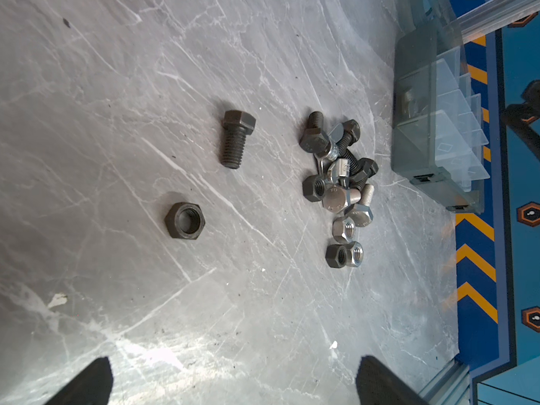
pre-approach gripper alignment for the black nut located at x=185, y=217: left 0.030 m / up 0.021 m
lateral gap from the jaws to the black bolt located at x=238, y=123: right 0.004 m
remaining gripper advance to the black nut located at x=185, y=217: 0.083 m
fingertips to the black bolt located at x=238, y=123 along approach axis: 0.118 m
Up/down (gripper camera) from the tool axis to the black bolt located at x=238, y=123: up
